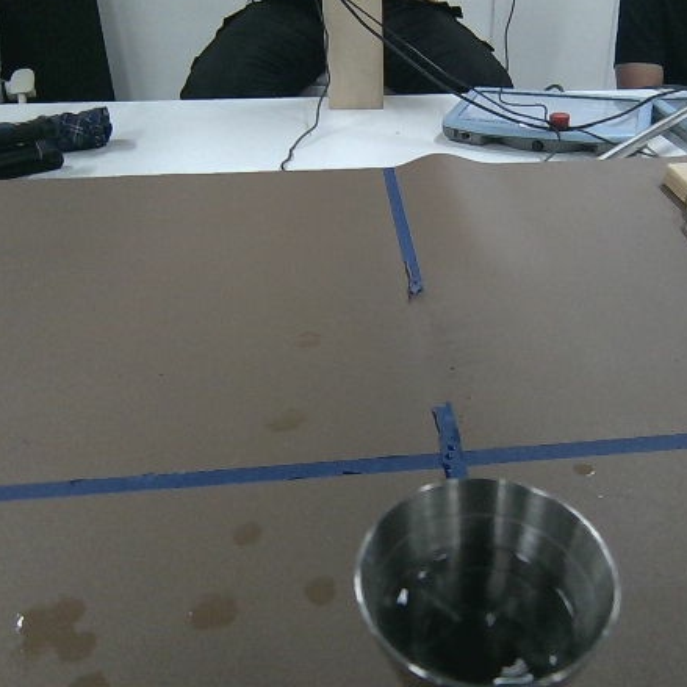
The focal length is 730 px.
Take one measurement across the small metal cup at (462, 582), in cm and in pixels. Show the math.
Physical span ≈ 5.1 cm
Edge pixels: (354, 582), (618, 582)
Apparent span = 618 - 354 = 264 px
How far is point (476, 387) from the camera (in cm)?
37.8
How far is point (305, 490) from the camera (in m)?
0.313
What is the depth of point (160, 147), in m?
1.052
